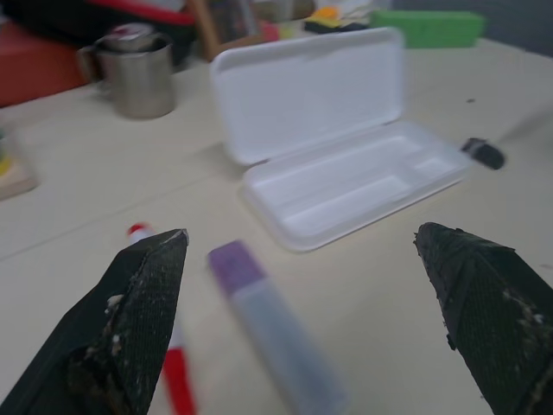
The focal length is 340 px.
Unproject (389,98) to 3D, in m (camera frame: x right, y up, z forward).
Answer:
(0.119, 0.118, 0.355)

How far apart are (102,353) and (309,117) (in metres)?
0.297

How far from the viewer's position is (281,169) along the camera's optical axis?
318 mm

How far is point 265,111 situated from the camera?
0.299 meters

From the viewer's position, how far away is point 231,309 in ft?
0.716

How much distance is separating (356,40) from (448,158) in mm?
144

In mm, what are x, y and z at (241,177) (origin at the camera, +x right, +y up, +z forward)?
(-31, 31, 315)

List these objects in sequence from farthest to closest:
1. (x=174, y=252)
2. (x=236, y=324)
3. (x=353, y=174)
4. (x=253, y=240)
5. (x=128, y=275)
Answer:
(x=353, y=174) > (x=253, y=240) > (x=236, y=324) > (x=174, y=252) > (x=128, y=275)

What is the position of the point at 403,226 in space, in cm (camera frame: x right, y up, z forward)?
(10.2, -1.1, 27.1)

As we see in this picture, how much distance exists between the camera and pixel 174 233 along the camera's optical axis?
0.313 ft

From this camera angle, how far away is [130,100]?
15.17 inches

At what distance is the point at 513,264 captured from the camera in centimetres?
6.9

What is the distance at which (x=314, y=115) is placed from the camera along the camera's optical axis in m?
0.325

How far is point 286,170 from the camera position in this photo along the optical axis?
319 mm

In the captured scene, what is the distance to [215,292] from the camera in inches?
8.94

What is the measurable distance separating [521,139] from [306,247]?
1.021 ft

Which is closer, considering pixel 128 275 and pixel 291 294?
pixel 128 275

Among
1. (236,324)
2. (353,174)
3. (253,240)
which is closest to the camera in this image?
(236,324)

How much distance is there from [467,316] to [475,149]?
32.0 centimetres

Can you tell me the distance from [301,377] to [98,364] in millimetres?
152

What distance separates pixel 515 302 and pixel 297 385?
0.146 meters

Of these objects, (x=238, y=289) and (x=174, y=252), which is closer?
(x=174, y=252)

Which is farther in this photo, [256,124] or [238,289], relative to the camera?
[256,124]
